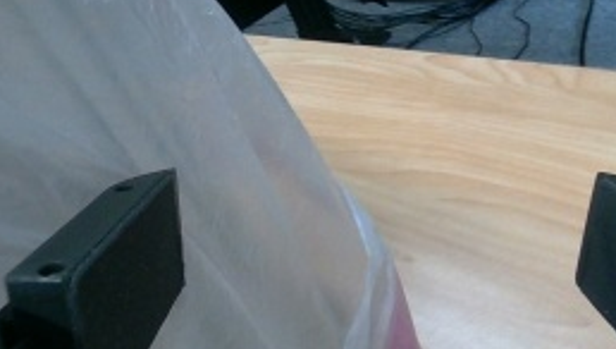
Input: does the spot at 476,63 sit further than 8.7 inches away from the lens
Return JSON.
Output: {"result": true}
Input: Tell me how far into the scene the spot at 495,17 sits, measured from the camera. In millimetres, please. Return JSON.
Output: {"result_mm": 1498}
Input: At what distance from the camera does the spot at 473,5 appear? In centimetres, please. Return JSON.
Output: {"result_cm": 154.1}
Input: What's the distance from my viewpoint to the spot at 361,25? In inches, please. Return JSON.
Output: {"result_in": 64.0}
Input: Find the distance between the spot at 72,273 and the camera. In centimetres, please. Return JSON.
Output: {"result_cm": 6.5}
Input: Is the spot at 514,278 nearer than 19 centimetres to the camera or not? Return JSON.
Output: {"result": false}
